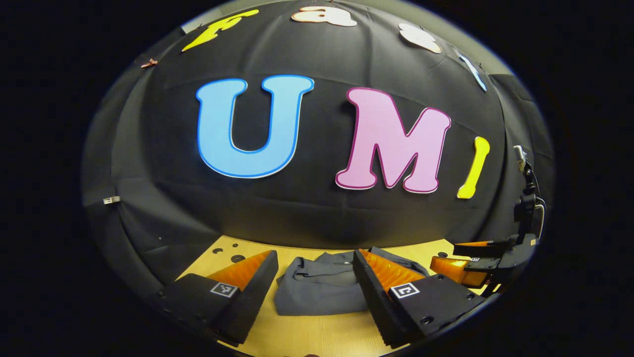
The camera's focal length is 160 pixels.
- Tell me the distance between the spot at (390, 200) and the dark grey garment located at (317, 287).
- 371mm
- Does the camera see the spot at (270, 230) from a shorter distance than the spot at (404, 80)? True or false?
- false
- The spot at (390, 200) vs the spot at (318, 142), which is nearer the lens?
- the spot at (318, 142)
- I want the one farther from the camera, the spot at (226, 89) or the dark grey garment located at (317, 287).
- the dark grey garment located at (317, 287)
